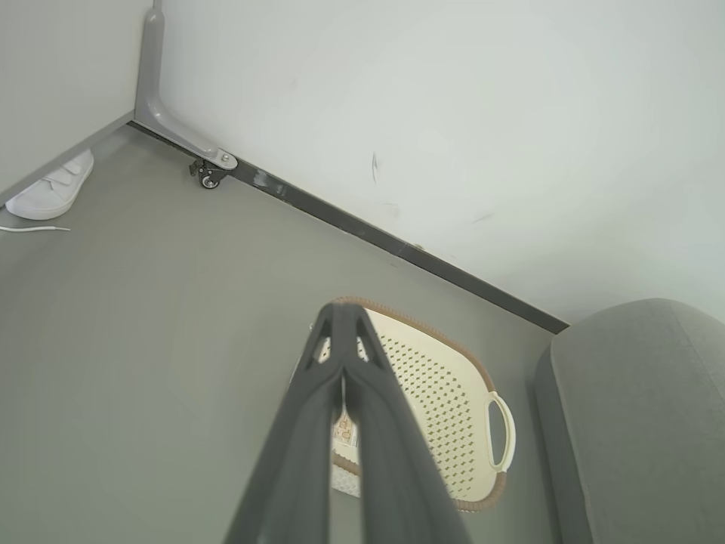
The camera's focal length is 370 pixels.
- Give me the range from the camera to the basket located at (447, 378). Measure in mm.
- Approximately 595 millimeters
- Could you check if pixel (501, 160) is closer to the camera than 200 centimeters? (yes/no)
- Yes
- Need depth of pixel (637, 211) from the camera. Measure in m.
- Approximately 0.735 meters
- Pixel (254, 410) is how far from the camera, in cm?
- Approximately 51.6 centimeters
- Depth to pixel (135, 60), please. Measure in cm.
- Approximately 57.8 centimeters
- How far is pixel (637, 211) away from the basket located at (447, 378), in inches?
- Approximately 20.5 inches
